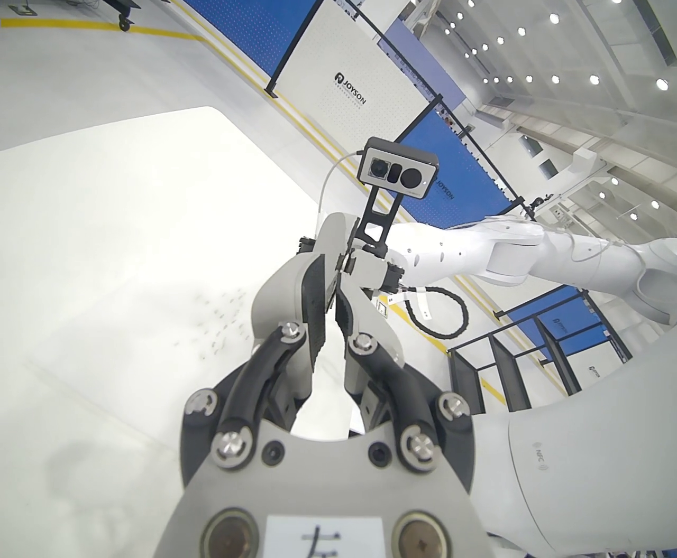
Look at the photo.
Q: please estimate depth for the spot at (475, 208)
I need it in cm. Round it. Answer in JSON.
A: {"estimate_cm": 306}
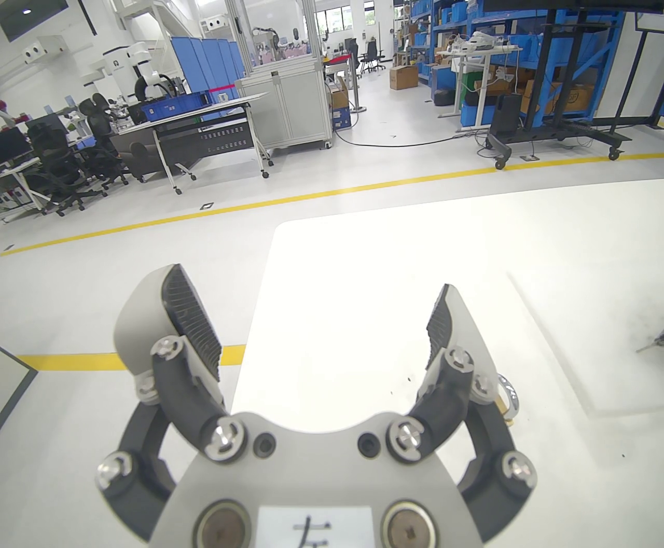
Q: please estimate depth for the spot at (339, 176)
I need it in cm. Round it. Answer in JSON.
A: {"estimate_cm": 237}
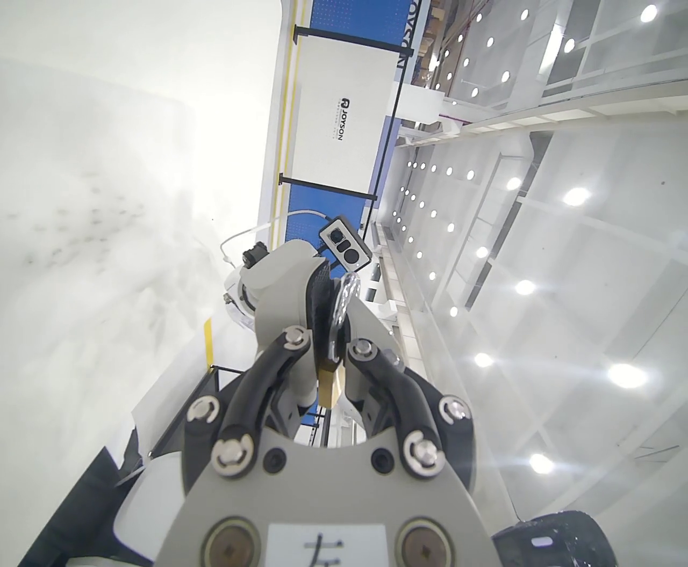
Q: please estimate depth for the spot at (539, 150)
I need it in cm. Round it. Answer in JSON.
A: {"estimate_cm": 532}
